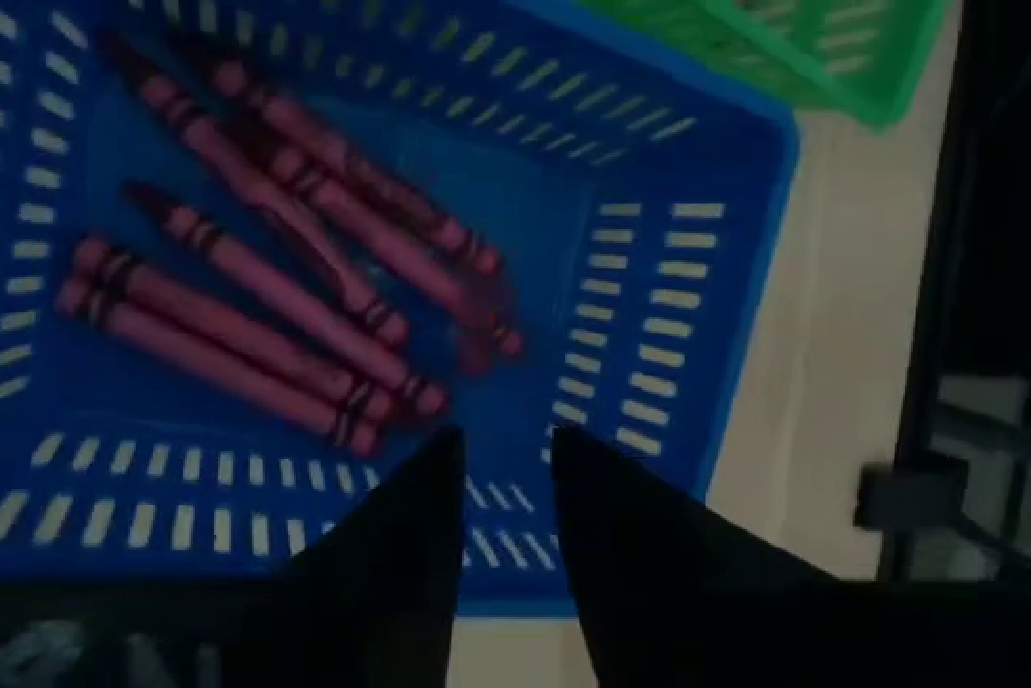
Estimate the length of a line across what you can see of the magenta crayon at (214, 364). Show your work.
Actual size ≈ 7.8 cm
Endpoints: (62, 290), (376, 443)
Size in the image = √((376 − 62)² + (443 − 290)²) = 349 px
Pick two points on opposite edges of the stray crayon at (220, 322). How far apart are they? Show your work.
Actual size ≈ 7.9 cm
Endpoints: (77, 250), (392, 410)
Size in the image = √((392 − 77)² + (410 − 250)²) = 353 px
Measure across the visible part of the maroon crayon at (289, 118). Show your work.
Actual size ≈ 9.0 cm
Endpoints: (173, 33), (497, 270)
Size in the image = √((497 − 173)² + (270 − 33)²) = 401 px
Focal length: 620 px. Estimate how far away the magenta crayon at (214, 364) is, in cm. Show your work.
Depth = focal length × actual size / size in the image = 620 × 7.8 / 349 = 13.9 cm
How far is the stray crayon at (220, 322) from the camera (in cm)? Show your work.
Depth = focal length × actual size / size in the image = 620 × 7.9 / 353 = 13.9 cm
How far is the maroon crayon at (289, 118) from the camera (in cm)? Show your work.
Depth = focal length × actual size / size in the image = 620 × 9.0 / 401 = 13.9 cm
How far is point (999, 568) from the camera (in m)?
0.280
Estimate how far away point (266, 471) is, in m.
0.145
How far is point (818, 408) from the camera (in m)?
0.227
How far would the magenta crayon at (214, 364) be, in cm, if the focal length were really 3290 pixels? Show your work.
Depth = focal length × actual size / size in the image = 3290 × 7.8 / 349 = 73.5 cm
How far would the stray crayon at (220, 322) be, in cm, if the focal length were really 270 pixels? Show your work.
Depth = focal length × actual size / size in the image = 270 × 7.9 / 353 = 6.0 cm
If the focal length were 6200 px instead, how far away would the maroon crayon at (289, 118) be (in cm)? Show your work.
Depth = focal length × actual size / size in the image = 6200 × 9.0 / 401 = 139.2 cm
